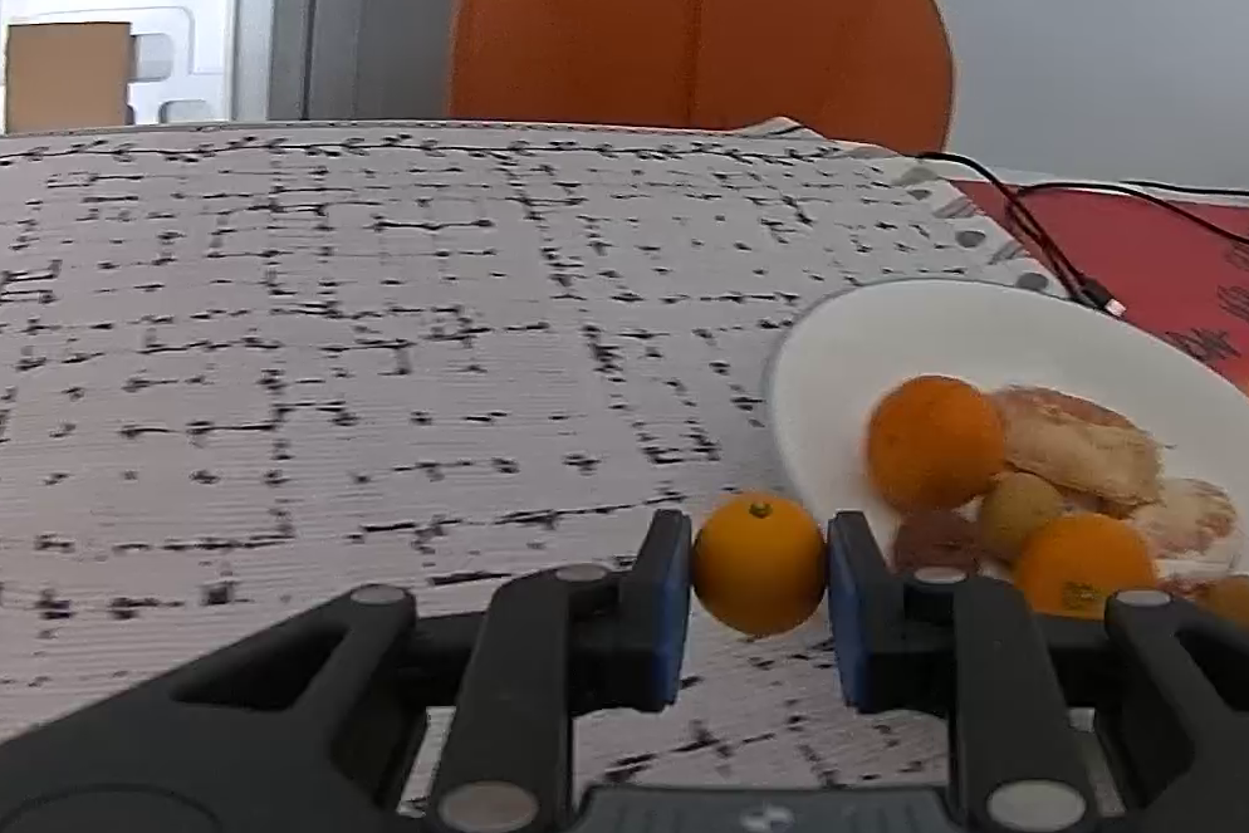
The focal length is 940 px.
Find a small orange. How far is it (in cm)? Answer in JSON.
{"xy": [759, 560], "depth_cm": 13.0}
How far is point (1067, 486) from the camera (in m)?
0.294
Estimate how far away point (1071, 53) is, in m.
1.077
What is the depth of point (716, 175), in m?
0.473
